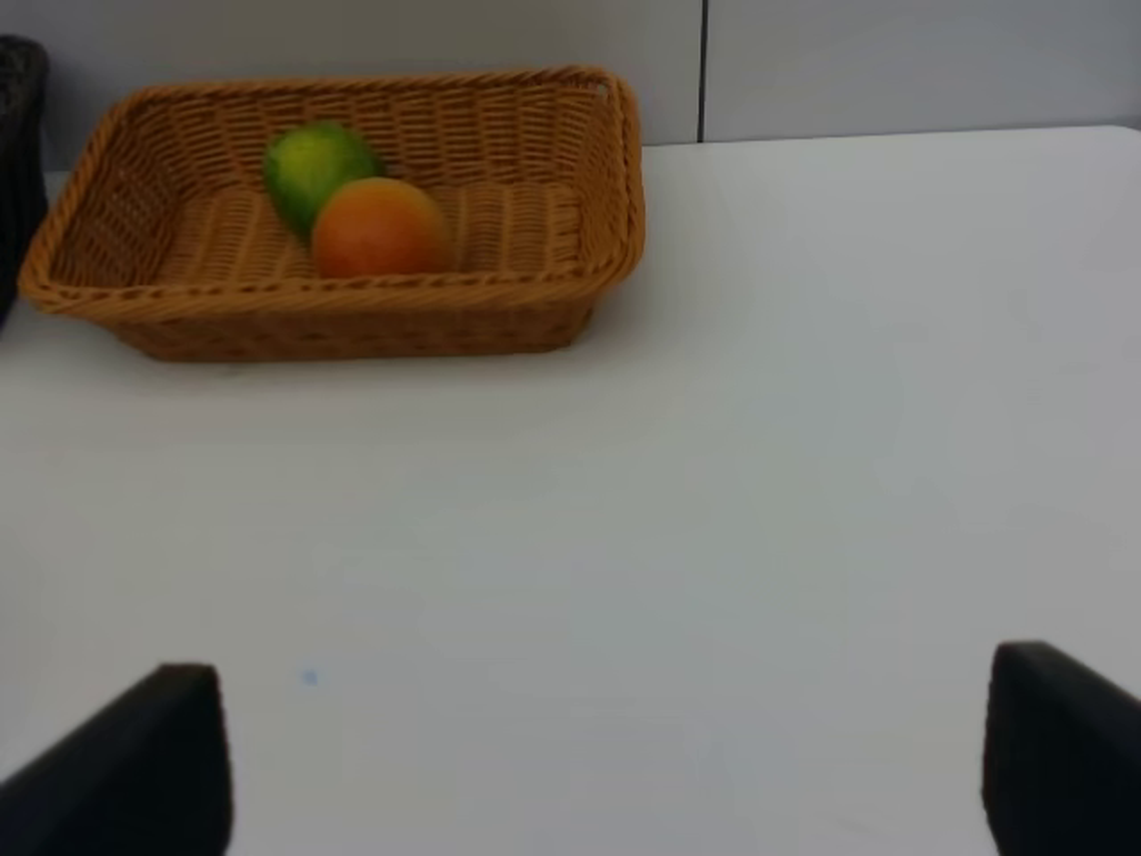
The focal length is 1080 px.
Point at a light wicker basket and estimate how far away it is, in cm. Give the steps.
Location: (337, 304)
Endpoints: (39, 233), (644, 205)
Size in the image = sqrt((644 - 39)^2 + (233 - 205)^2) = 606 px
Real size ≈ 29.4 cm
Depth = focal length * real size / size in the image = 1080 * 29.4 / 606 = 52.4 cm
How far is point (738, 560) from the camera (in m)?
0.46
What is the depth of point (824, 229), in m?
0.61
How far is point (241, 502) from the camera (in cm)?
49.3
